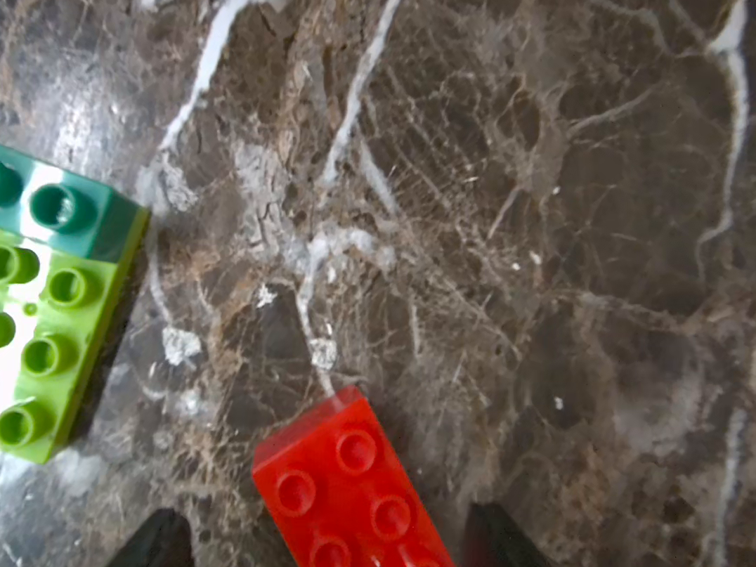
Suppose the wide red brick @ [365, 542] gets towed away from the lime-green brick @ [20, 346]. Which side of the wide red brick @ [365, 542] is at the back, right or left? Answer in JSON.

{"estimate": "left"}

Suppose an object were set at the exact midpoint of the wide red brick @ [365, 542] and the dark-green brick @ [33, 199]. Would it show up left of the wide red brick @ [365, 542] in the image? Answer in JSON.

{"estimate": "yes"}

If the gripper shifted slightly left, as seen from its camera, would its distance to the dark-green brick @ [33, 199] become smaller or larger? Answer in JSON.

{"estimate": "smaller"}

